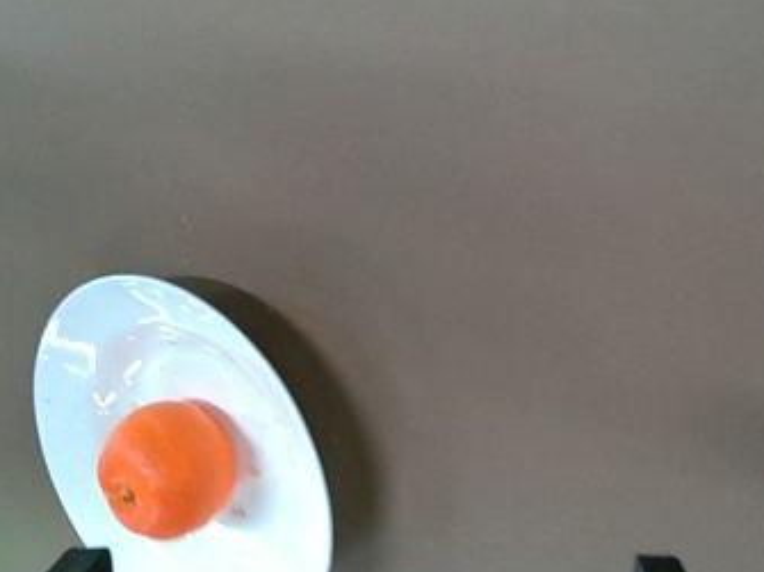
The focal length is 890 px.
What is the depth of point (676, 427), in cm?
36.3
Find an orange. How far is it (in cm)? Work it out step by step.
Position in the image: (167, 461)
Edge pixels: (108, 497), (228, 437)
Span in the image = sqrt((228 - 108)**2 + (497 - 437)**2) = 134 px
Physical span ~ 6.9 cm
Distance = focal length * physical span / span in the image = 890 * 6.9 / 134 = 45.8 cm
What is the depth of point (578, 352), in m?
0.377
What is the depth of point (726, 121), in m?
0.323
